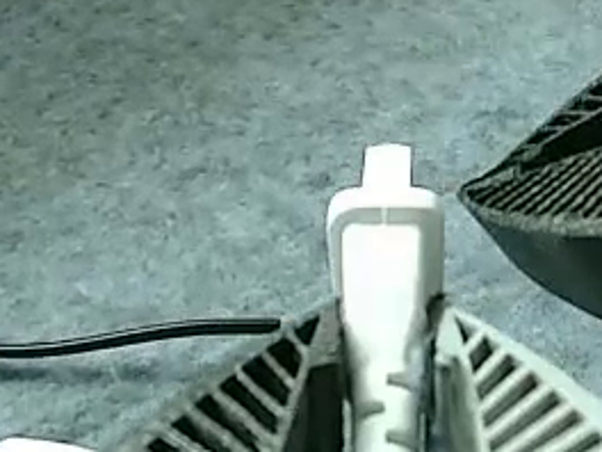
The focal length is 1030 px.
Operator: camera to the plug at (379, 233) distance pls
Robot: around 5.0 inches
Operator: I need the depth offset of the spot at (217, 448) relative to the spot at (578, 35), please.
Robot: around -9.4 inches
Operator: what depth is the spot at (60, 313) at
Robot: around 10.6 inches
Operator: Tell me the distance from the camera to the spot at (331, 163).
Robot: around 11.9 inches
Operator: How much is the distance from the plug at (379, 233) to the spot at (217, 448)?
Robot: around 1.4 inches
